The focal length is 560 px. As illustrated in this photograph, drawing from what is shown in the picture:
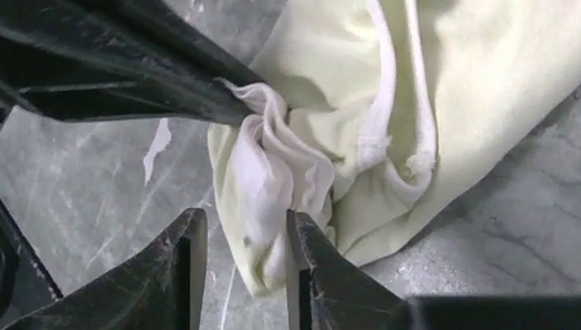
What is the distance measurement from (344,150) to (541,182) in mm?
53

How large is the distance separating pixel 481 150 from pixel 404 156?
0.87 inches

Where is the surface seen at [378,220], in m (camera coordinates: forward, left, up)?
(0.167, -0.026, -0.016)

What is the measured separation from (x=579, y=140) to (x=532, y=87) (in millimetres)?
19

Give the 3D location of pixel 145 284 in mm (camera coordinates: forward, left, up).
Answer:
(93, 24, -20)

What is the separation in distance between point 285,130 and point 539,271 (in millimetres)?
80

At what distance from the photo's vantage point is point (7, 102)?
19.3cm

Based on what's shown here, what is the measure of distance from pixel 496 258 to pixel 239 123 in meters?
0.09

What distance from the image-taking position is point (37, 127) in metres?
0.39

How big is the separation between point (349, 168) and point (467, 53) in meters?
0.04

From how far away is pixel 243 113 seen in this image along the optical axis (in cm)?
18.4

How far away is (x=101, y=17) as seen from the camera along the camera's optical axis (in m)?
0.16

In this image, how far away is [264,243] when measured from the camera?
163mm

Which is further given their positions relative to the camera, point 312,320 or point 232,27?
point 232,27

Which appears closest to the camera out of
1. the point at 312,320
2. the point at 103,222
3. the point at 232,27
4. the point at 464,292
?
the point at 312,320

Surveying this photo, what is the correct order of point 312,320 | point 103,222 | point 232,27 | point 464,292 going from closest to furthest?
1. point 312,320
2. point 464,292
3. point 232,27
4. point 103,222

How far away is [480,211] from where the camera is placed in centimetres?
15.6

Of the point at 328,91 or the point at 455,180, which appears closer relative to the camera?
the point at 455,180

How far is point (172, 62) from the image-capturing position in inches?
6.68

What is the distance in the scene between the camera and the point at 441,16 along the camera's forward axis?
15.5cm

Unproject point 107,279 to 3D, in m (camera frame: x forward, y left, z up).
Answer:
(0.096, 0.032, -0.020)

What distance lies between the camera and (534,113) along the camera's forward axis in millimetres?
136

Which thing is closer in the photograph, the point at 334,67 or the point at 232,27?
the point at 334,67
